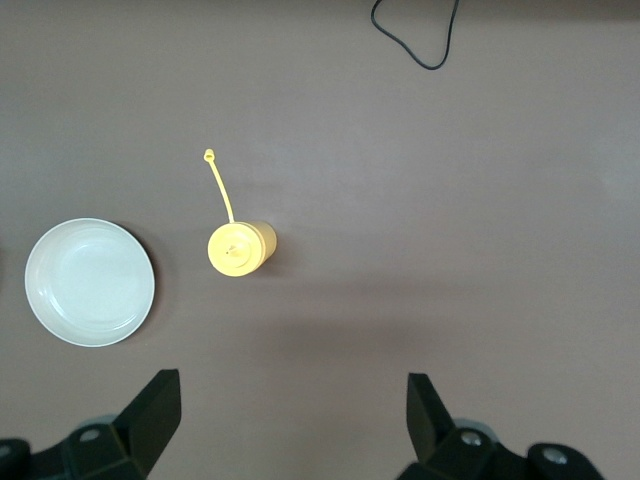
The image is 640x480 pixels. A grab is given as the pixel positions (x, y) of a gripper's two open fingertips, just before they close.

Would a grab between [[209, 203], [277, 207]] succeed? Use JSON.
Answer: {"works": false, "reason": "misses"}

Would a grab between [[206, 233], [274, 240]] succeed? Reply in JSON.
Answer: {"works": true}

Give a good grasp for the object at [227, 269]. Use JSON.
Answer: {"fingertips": [[226, 215], [251, 280]]}

